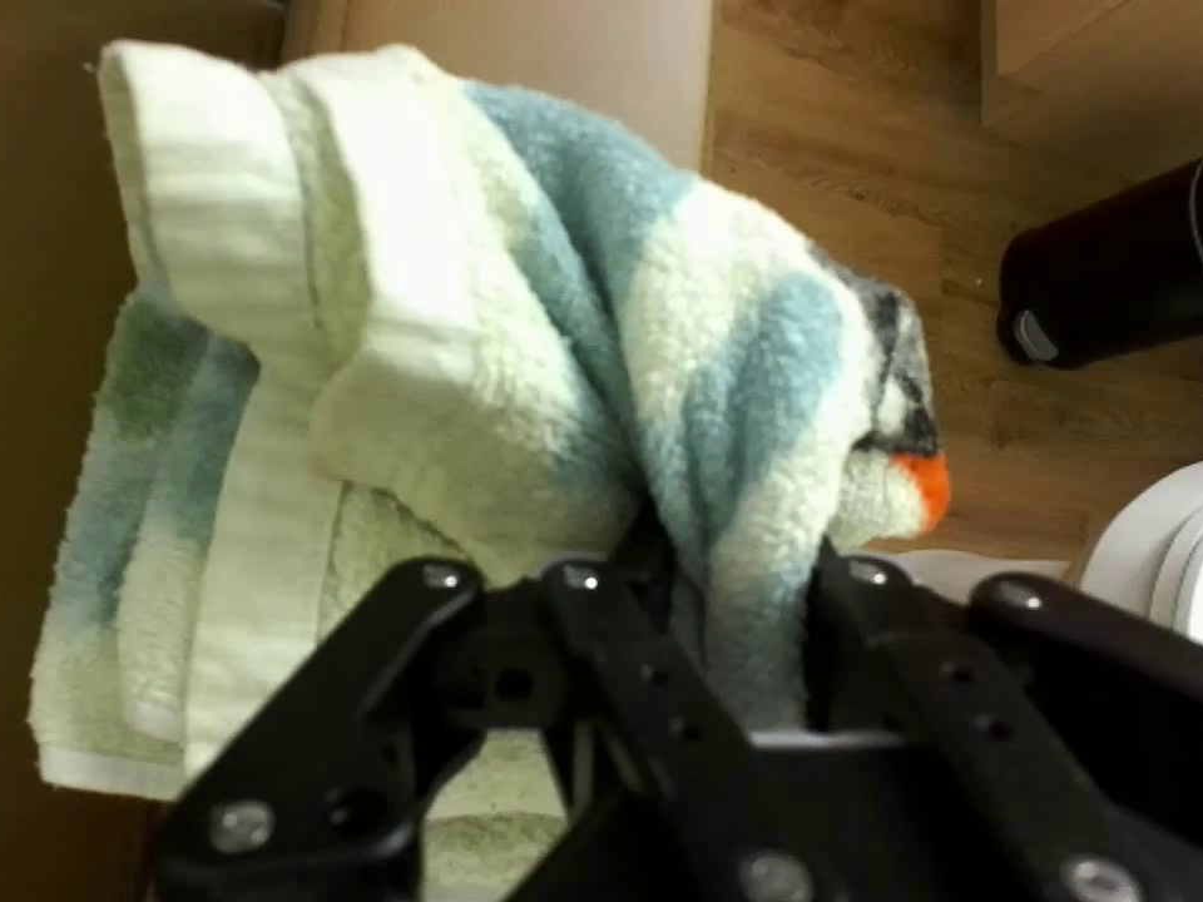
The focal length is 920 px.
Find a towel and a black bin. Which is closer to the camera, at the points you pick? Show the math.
Towel: pixel (555, 340), depth ≈ 14.9 cm
Black bin: pixel (1191, 258), depth ≈ 102.2 cm
Compare the depths: 14.9 < 102.2
Answer: towel
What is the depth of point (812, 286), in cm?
14.8
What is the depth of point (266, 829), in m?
0.084
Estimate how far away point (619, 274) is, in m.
0.148
